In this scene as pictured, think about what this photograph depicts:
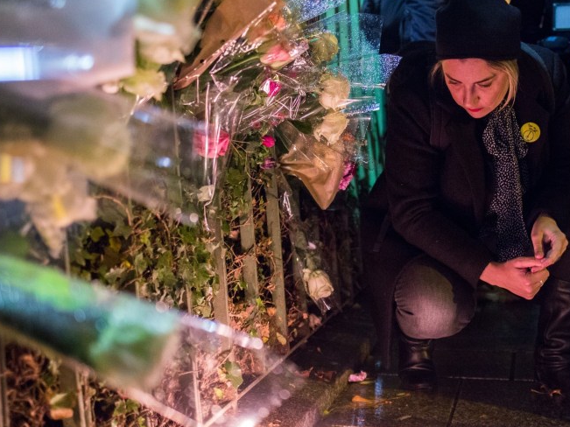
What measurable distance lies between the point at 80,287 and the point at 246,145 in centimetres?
136

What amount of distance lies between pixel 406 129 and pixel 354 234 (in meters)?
1.42

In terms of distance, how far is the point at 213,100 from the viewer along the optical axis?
260 centimetres

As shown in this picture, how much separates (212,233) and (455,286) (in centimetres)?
109

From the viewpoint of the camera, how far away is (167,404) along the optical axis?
8.55ft

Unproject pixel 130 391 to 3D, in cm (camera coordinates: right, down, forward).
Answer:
(-42, 48, 219)

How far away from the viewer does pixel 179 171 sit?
2.51 metres

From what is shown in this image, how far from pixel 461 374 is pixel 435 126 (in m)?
1.21

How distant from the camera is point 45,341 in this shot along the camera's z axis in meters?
1.76

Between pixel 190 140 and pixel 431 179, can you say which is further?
pixel 431 179

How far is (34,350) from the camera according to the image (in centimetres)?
189

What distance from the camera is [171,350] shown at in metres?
1.68

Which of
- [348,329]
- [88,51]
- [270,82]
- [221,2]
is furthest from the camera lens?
[348,329]

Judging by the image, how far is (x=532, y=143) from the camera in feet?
10.5

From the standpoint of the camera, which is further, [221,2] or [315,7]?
[315,7]

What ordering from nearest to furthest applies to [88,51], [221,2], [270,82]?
[88,51] → [221,2] → [270,82]

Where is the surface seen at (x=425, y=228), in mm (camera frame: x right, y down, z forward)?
(557, 61, 3177)

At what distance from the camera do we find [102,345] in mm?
1638

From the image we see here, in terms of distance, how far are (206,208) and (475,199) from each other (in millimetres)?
1188

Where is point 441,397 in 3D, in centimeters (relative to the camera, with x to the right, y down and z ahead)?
(67, 79, 339)

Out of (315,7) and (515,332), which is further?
(515,332)

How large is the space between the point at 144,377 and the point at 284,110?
1.60 meters

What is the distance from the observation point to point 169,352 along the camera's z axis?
1663 mm
